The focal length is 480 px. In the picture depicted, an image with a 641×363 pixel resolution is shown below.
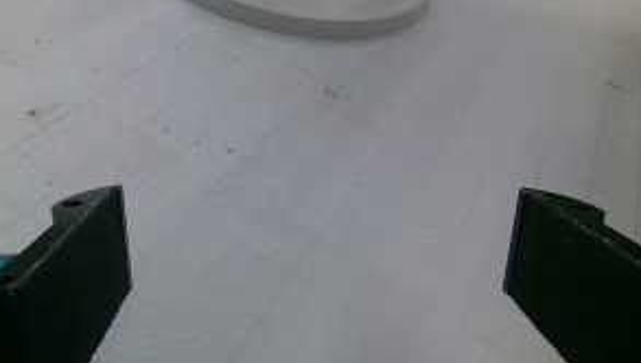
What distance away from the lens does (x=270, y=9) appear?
0.925 ft

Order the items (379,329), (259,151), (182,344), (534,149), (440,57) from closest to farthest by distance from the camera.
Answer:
1. (182,344)
2. (379,329)
3. (259,151)
4. (534,149)
5. (440,57)

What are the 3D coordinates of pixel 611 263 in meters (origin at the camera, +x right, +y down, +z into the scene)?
(0.045, 0.013, 0.078)

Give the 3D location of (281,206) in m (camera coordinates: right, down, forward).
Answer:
(-0.017, 0.010, 0.197)

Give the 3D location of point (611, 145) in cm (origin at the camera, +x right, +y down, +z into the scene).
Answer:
(16.1, -2.0, 28.2)

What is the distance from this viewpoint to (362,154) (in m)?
0.230

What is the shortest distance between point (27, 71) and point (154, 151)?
83mm

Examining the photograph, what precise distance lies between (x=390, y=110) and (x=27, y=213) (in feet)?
0.590

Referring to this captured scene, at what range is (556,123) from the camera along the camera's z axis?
0.938ft

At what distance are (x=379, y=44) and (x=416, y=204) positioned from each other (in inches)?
5.11

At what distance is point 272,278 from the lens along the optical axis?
173 mm

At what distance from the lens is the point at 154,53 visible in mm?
249

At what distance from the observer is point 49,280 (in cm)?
6.6

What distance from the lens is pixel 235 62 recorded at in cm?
25.9

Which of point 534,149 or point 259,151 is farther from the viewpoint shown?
point 534,149

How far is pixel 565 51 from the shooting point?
0.350 m

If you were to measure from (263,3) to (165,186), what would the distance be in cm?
14.9

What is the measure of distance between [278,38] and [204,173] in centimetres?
12.1

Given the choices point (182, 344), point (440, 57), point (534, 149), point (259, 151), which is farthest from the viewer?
point (440, 57)

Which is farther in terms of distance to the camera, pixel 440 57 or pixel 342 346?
pixel 440 57

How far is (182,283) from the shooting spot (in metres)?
0.163

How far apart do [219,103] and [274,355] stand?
0.421ft

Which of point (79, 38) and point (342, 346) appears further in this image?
point (79, 38)
